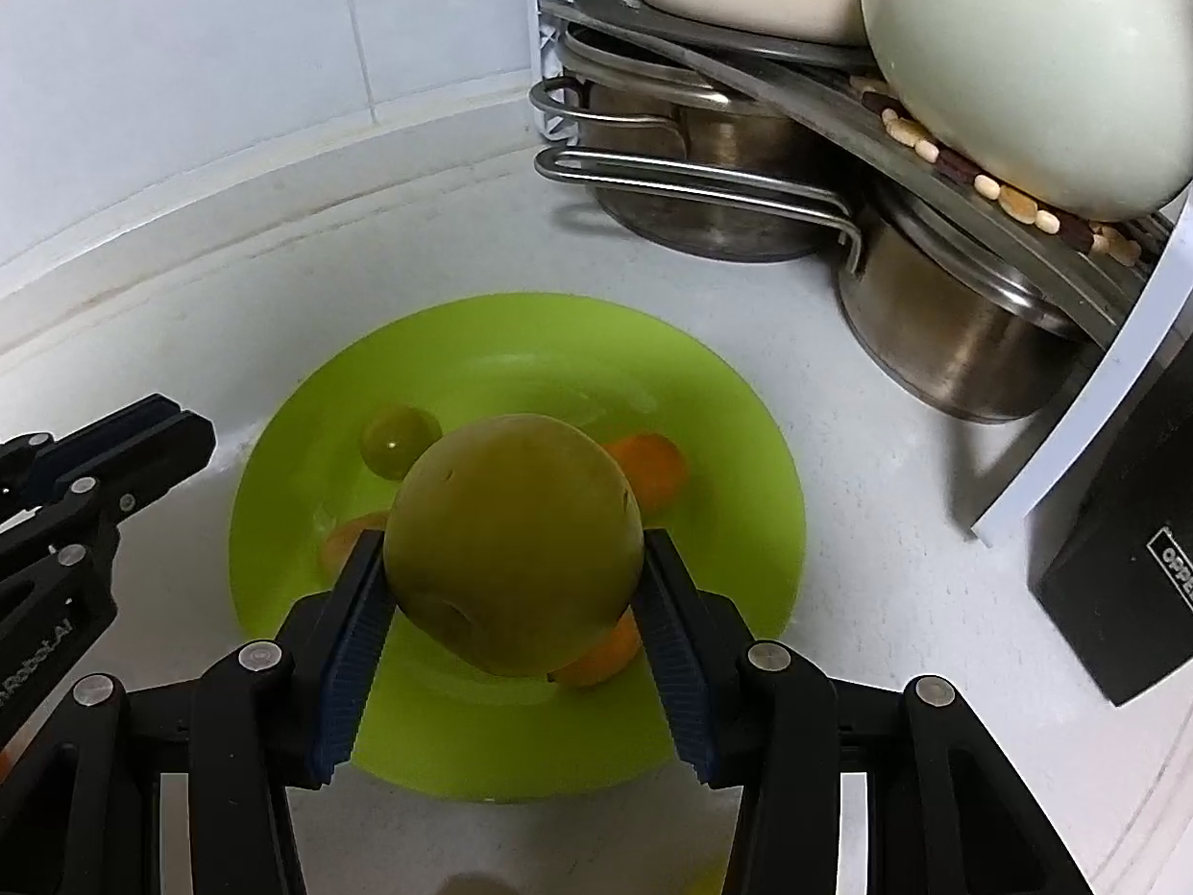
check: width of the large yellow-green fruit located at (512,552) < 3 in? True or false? True
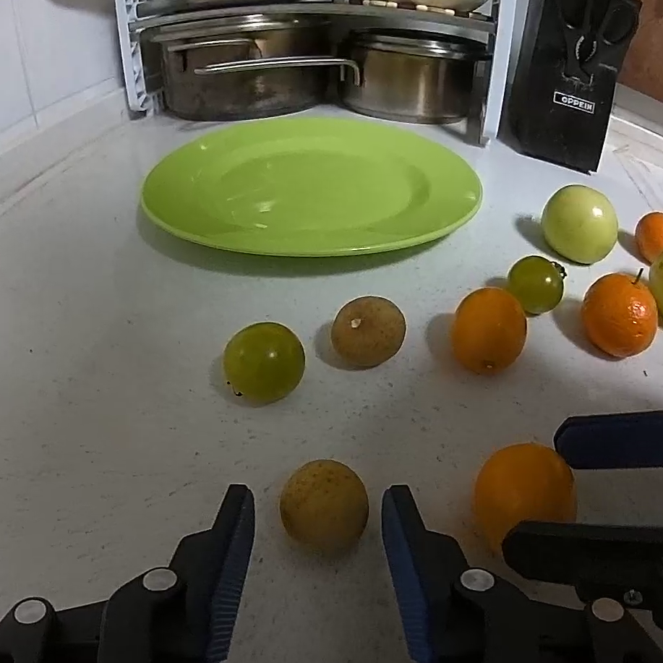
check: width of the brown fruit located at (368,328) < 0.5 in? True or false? False
